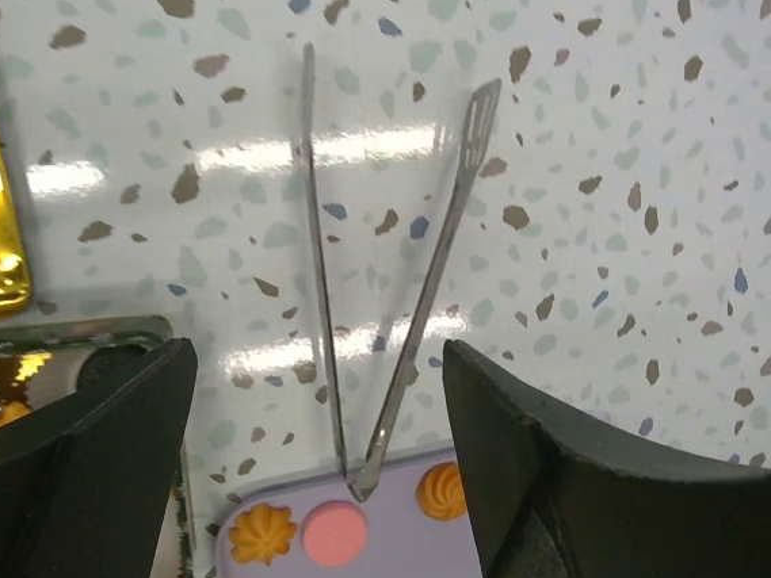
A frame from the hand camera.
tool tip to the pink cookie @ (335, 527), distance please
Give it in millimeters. 258
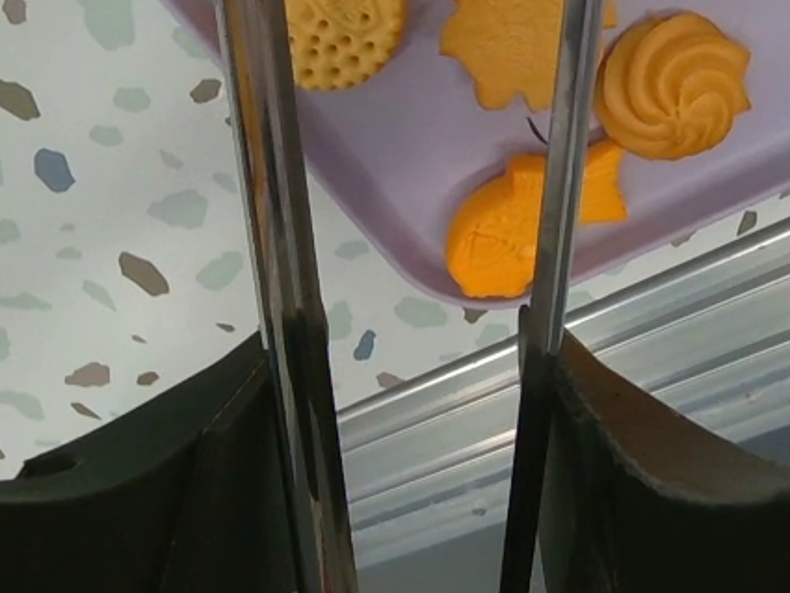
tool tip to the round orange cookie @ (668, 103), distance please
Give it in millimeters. 88
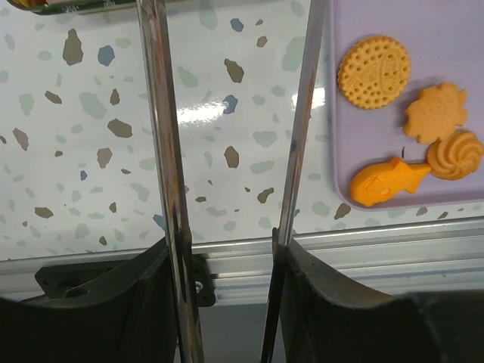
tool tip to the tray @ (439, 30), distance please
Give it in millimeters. 194
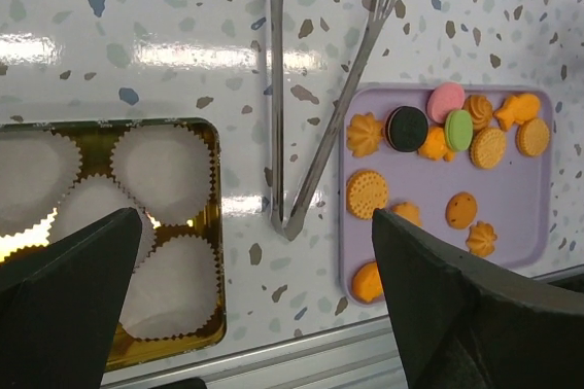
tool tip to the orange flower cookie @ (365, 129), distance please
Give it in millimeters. 255
